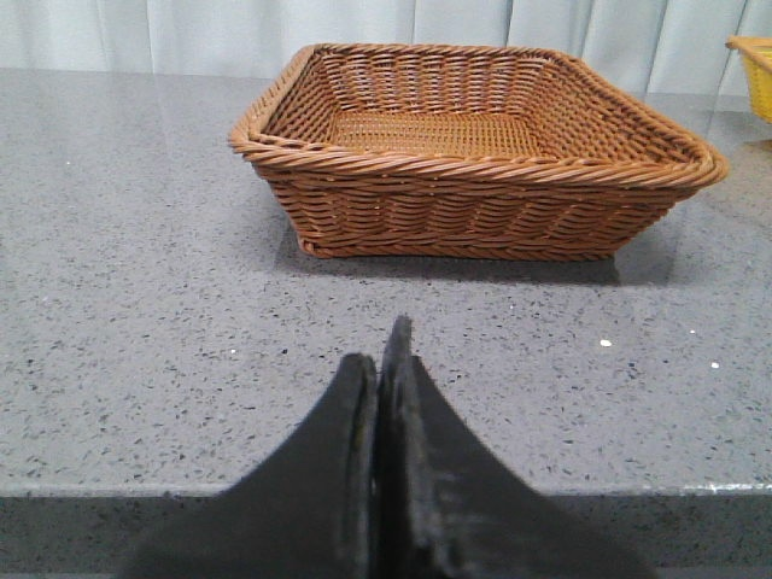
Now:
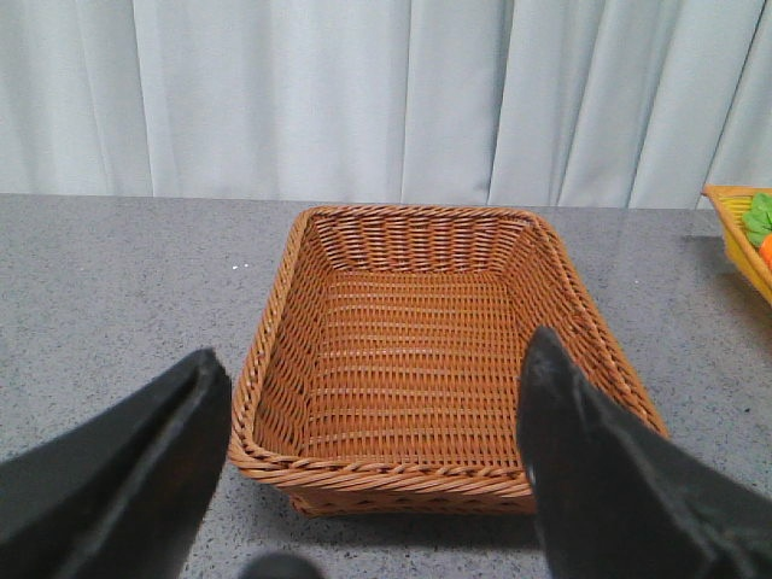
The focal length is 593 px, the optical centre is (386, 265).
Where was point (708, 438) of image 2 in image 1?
[751, 221]
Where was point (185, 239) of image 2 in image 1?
[185, 99]
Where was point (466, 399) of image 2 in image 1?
hidden
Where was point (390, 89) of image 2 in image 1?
out of view
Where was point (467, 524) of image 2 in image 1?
[493, 266]
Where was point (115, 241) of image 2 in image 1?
[112, 98]
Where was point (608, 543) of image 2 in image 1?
on the gripper
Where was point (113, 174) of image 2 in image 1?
[112, 47]
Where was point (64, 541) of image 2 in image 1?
on the gripper
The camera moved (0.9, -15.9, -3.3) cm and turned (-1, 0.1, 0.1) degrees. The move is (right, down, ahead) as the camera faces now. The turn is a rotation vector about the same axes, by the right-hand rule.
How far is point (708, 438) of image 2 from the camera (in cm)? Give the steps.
In image 1: (751, 221)
Lens distortion: small
Without the rotation = (751, 221) rotated by (1, -0.1, -0.1) degrees = (750, 210)
Parallax in y = 210 - 438 = -228 px
Pixels from centre = 210 - 265 = -55 px
Depth = (focal length · move down - pixels from centre · move ahead) / parallax = (593 · (-15.9) - (-55) · (-3.3)) / (-228) = (-9428.7 - 181.5) / (-228) = -9610.2 / (-228) = 42.2 cm
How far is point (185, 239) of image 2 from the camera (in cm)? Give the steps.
In image 1: (185, 99)
Lens distortion: small
Without the rotation = (185, 99) rotated by (1, -0.1, -0.1) degrees = (183, 88)
Parallax in y = 88 - 239 = -151 px
Pixels from centre = 88 - 265 = -177 px
Depth = (focal length · move down - pixels from centre · move ahead) / parallax = (593 · (-15.9) - (-177) · (-3.3)) / (-151) = (-9428.7 - 584.1) / (-151) = -10012.8 / (-151) = 66.3 cm
